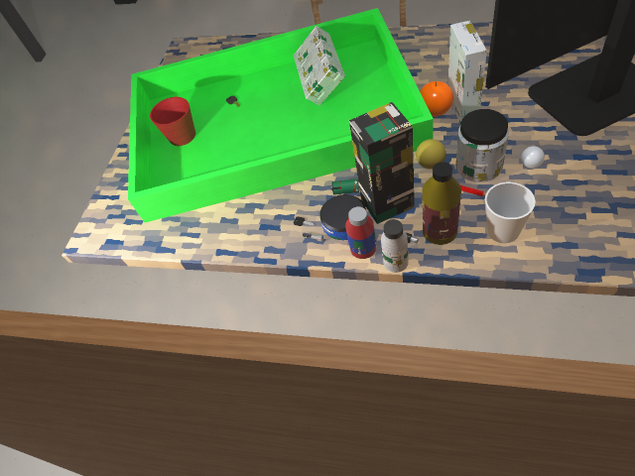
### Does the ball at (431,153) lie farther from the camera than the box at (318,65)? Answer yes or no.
no

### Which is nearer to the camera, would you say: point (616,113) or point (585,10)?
point (585,10)

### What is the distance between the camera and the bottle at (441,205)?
0.826 m

